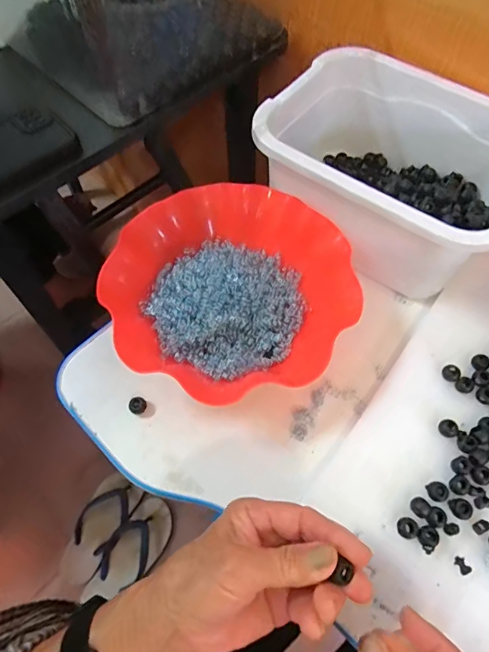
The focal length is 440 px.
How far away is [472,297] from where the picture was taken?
0.442 m

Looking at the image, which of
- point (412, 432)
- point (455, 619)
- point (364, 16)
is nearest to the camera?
point (455, 619)

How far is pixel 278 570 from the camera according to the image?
10.20 inches

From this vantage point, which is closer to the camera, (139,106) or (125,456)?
(125,456)

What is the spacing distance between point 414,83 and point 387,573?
46.9 cm

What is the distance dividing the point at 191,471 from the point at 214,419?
0.049 metres

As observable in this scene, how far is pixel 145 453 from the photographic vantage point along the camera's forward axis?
0.387 meters

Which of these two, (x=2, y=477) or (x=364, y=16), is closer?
(x=364, y=16)

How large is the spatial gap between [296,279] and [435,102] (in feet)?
0.787

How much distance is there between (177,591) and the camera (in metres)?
0.262

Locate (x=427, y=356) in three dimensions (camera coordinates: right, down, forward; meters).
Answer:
(0.174, 0.029, 0.421)

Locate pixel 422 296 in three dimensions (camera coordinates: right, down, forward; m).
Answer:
(0.184, -0.030, 0.457)

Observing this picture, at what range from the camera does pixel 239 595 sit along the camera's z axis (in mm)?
260

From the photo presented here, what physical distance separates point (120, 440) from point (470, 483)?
0.975ft

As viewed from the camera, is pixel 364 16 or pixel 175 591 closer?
pixel 175 591

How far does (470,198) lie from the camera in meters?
0.459

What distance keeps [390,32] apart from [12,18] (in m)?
0.468

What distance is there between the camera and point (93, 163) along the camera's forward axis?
17.58 inches

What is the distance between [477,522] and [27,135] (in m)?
0.511

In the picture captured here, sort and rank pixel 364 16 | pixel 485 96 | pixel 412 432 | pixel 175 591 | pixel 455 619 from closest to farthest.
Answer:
pixel 175 591 → pixel 455 619 → pixel 412 432 → pixel 485 96 → pixel 364 16

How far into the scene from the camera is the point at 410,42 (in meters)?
0.469

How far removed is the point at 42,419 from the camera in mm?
1127

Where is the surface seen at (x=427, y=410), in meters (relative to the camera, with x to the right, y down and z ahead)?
(0.163, 0.076, 0.395)
